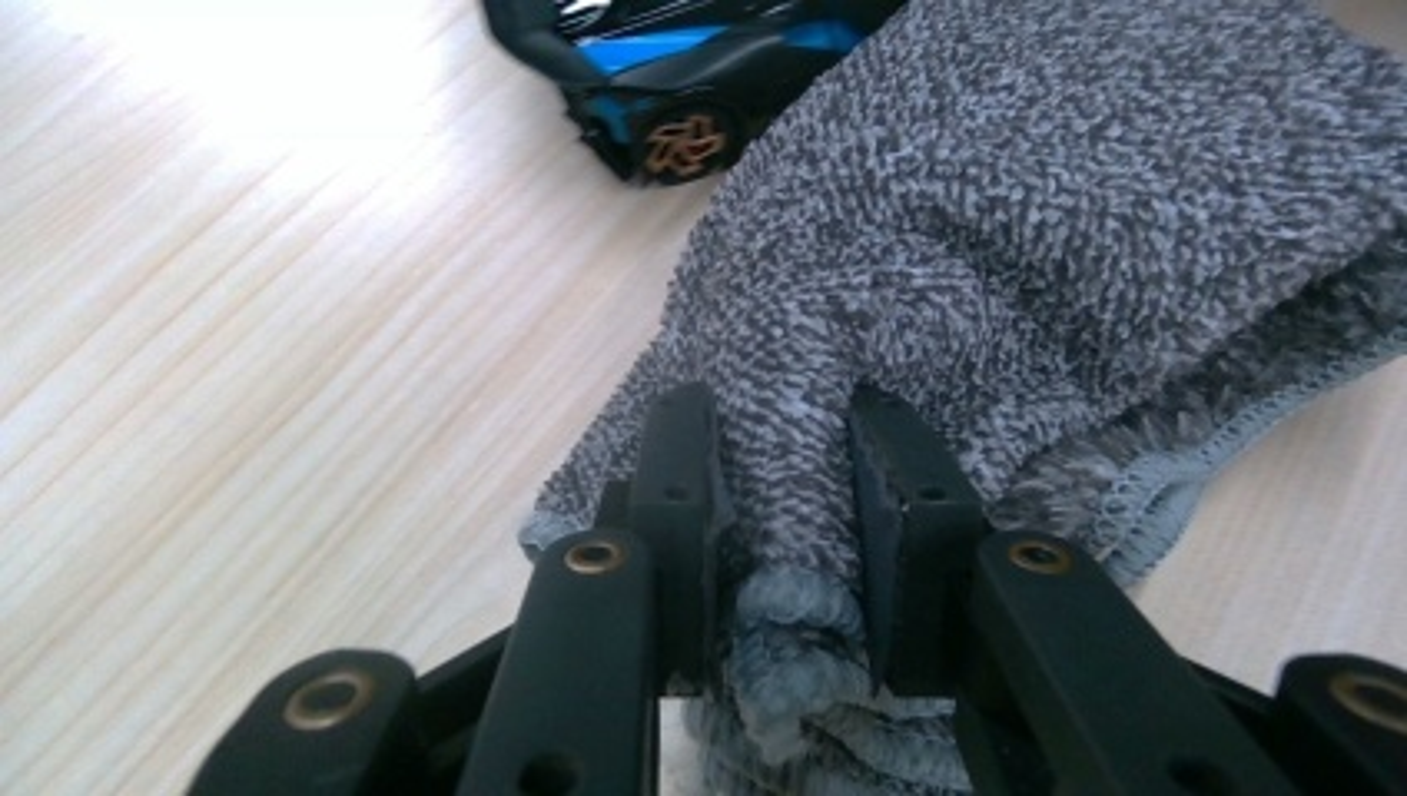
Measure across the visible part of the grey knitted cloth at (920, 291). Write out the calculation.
Physical span ≈ 8.2 cm
Edge pixels: (764, 135), (1174, 545)
Apparent span = √((1174 - 764)² + (545 - 135)²) = 580 px
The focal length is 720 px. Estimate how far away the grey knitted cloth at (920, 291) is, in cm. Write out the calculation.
Depth = focal length · physical span / apparent span = 720 · 8.2 / 580 = 10.2 cm
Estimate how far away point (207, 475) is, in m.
0.14
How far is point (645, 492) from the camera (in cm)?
7.3
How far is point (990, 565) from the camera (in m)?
0.07
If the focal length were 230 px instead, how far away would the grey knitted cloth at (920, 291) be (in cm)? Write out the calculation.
Depth = focal length · physical span / apparent span = 230 · 8.2 / 580 = 3.3 cm
